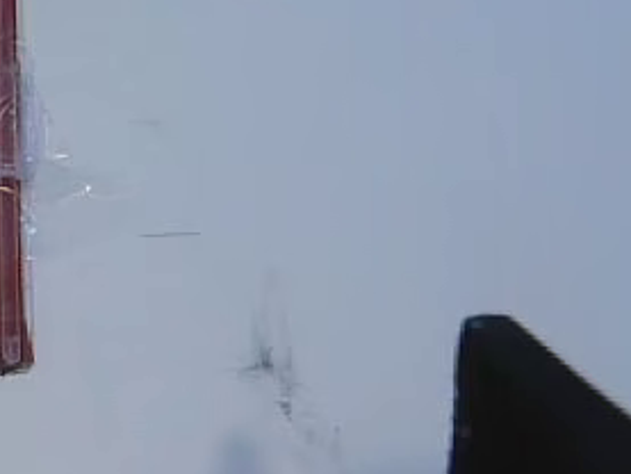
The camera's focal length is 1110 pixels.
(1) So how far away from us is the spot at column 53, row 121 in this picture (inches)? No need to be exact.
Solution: 13 inches
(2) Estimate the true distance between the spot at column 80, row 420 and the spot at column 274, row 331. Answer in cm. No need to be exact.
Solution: 6 centimetres
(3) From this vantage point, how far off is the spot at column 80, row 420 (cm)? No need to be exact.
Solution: 29 centimetres
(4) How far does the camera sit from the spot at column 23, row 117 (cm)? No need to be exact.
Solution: 33 centimetres
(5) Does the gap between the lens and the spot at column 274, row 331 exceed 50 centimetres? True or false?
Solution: false
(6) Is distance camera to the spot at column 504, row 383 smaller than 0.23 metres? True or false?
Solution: true
